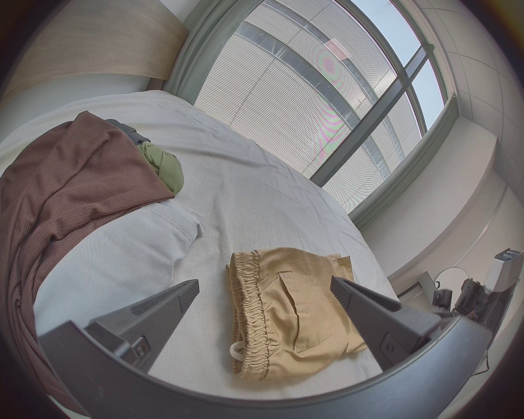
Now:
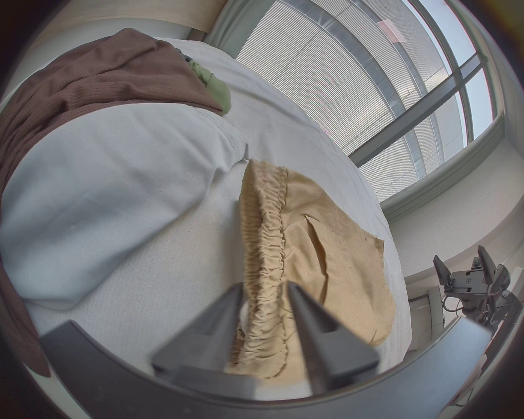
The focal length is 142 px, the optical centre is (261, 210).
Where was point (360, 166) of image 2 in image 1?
[326, 183]
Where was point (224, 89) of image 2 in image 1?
[175, 168]
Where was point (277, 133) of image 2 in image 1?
[231, 191]
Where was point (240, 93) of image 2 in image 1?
[194, 154]
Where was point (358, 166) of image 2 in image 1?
[322, 185]
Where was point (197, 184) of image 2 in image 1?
[163, 277]
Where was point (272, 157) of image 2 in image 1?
[225, 222]
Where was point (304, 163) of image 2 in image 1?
[258, 214]
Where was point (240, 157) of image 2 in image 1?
[193, 238]
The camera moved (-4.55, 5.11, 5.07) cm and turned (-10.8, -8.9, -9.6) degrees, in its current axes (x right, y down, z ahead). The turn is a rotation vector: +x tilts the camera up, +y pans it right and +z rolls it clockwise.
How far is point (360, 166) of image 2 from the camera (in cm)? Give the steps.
Same point in image 1: (326, 183)
Lens distortion: too large to triangulate
Depth by eye ≈ 117.4 cm
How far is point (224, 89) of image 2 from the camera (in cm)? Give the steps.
Same point in image 1: (175, 168)
Lens distortion: too large to triangulate
Depth by eye ≈ 18.1 cm
